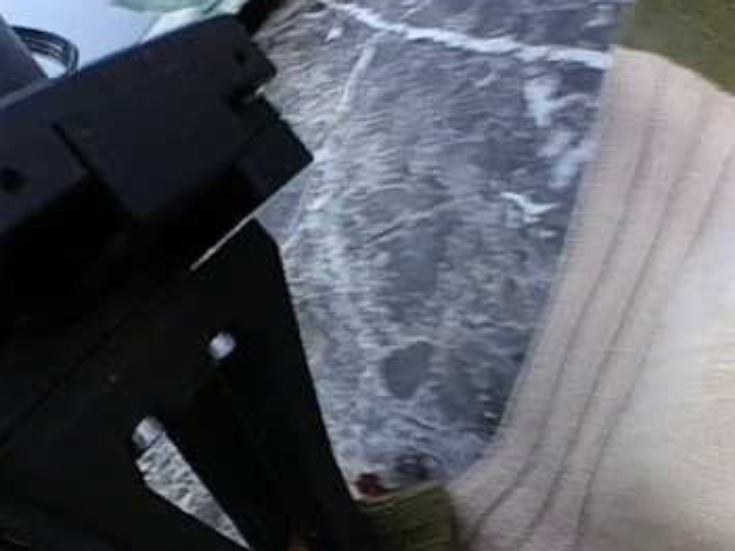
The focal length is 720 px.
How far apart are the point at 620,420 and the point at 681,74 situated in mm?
77

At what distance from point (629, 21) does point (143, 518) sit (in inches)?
5.66

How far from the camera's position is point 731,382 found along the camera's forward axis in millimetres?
108

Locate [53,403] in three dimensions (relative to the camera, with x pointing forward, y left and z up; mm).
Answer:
(82, 39, -15)

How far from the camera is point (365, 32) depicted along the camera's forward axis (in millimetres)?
291

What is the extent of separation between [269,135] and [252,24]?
1.108 feet

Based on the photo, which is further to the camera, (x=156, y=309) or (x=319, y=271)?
(x=319, y=271)

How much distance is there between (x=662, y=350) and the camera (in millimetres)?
123

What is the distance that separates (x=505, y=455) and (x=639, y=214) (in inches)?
2.22

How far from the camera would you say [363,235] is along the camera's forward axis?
22.1 cm

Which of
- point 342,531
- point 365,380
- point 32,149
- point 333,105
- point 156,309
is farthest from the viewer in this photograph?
point 333,105

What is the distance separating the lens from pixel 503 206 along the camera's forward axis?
0.181 meters

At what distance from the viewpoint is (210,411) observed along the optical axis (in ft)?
0.431

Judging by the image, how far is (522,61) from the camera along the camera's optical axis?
0.204 m

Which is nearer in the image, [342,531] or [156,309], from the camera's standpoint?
[156,309]

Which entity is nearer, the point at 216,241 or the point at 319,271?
the point at 216,241

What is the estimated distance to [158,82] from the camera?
0.085 metres

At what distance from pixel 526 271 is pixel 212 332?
0.083 metres

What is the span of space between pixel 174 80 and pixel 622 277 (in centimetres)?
9.4

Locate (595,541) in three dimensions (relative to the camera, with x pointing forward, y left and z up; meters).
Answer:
(0.115, -0.040, -0.047)

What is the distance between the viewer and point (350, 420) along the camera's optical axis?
18.6 centimetres

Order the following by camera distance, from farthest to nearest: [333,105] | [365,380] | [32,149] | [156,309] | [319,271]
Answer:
[333,105] > [319,271] > [365,380] > [156,309] > [32,149]

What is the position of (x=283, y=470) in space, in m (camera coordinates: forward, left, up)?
(0.123, 0.015, -0.034)
